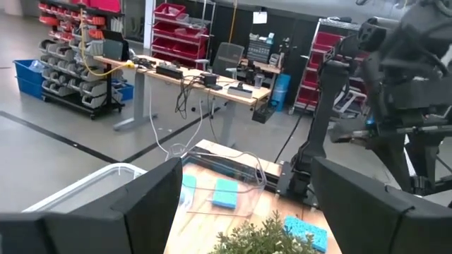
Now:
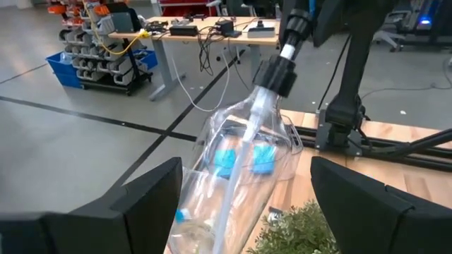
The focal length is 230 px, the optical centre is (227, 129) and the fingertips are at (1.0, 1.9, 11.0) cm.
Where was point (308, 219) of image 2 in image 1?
[269, 231]
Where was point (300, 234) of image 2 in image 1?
[259, 244]
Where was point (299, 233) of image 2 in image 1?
[258, 243]
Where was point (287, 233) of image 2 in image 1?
[245, 242]
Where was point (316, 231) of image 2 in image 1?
[275, 241]
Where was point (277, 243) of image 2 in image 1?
[234, 250]
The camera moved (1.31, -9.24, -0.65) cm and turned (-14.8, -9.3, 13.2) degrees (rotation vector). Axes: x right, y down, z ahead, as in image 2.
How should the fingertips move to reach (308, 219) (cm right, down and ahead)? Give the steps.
Match in image 1: (269, 231)
Lens distortion: small
Corrected for the turn = (269, 231) rotated by (14.8, 9.3, -13.2) degrees = (320, 154)
Shift in y = 154 - 219 = -65 px
Pixels from centre = 154 - 129 = 25 px
Depth = (focal length * move down - pixels from centre * move ahead) / shift = (230 * (-9.24) - 25 * (-0.65)) / (-65) = (-2125.2 - (-16.25)) / (-65) = -2108.95 / (-65) = 32.4 cm
Right of the camera ~ 11.5 cm
Down from the camera ~ 12.9 cm
Offset = (right, down, depth) - fingertips = (11.5, 12.9, 32.4) - (1.0, 1.9, 11.0) = (10.5, 11.0, 21.4) cm
Between the fingers? no
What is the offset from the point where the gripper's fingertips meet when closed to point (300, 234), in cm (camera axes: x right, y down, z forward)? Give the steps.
Match in image 1: (259, 244)
Lens distortion: small
Corrected for the turn = (259, 244) rotated by (14.8, 9.3, -13.2) degrees = (312, 167)
Shift in y = 167 - 234 = -67 px
Pixels from centre = 167 - 129 = 38 px
Depth = (focal length * move down - pixels from centre * move ahead) / shift = (230 * (-9.24) - 38 * (-0.65)) / (-67) = (-2125.2 - (-24.7)) / (-67) = -2100.5 / (-67) = 31.4 cm
Right of the camera ~ 10.1 cm
Down from the camera ~ 14.6 cm
Offset = (right, down, depth) - fingertips = (10.1, 14.6, 31.4) - (1.0, 1.9, 11.0) = (9.1, 12.7, 20.4) cm
Between the fingers? no
